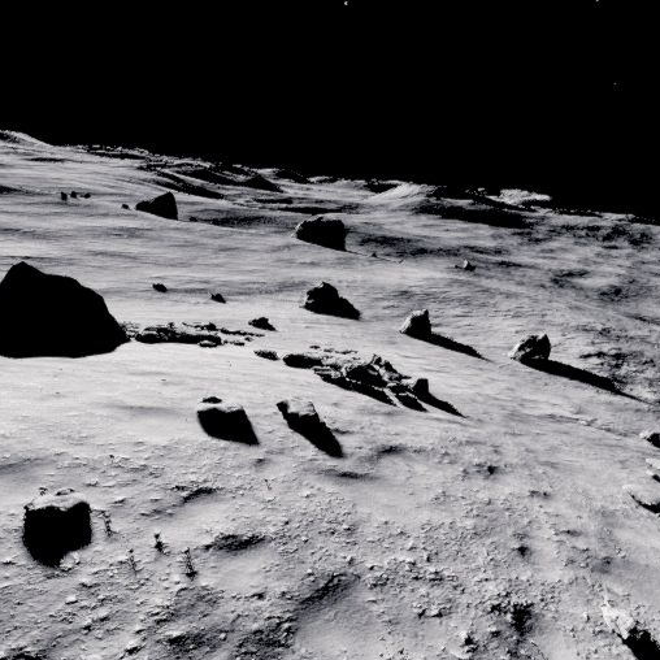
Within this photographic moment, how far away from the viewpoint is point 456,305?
4566 centimetres

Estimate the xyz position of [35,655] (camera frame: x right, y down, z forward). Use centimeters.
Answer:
(-204, 228, 303)

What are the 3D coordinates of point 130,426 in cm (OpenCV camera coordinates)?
(-322, 159, 704)

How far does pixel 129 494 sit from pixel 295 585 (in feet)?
7.80

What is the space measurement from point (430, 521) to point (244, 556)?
9.12 feet

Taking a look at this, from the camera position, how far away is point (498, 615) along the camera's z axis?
14.4 ft

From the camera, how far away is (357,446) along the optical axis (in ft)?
26.7

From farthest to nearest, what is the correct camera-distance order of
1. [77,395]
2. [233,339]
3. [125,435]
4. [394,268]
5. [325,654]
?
[394,268] → [233,339] → [77,395] → [125,435] → [325,654]

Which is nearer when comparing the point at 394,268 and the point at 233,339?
the point at 233,339

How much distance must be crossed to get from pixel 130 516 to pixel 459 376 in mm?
18179

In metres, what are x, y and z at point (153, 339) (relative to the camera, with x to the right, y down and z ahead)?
(-6.62, 0.40, 16.47)

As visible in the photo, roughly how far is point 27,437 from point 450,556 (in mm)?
6005

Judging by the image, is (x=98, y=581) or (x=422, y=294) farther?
(x=422, y=294)

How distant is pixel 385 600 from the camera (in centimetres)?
428

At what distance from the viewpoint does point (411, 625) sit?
13.2ft

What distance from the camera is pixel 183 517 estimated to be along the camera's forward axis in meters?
4.97

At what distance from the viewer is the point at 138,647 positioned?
3350mm

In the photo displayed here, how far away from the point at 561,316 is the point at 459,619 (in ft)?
163

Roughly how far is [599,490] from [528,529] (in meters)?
3.68

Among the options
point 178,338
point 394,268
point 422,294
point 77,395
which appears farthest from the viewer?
point 394,268

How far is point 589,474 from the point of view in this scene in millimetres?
9510

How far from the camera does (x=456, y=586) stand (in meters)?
4.69
